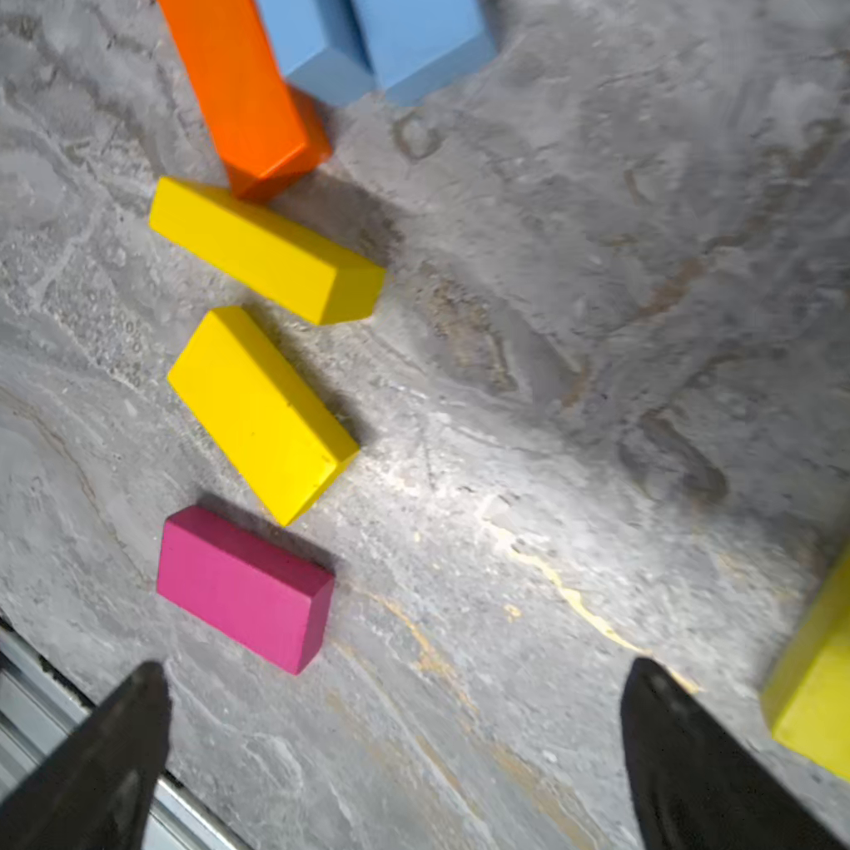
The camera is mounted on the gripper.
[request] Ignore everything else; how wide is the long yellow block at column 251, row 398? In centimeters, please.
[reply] 3.3 centimeters
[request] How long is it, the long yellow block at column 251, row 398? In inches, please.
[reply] 2.4 inches
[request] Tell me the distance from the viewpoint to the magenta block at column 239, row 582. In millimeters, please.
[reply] 183 millimeters
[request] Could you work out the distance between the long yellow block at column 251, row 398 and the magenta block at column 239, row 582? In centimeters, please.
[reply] 5.8 centimeters
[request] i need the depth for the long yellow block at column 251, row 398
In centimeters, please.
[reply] 17.1 centimeters
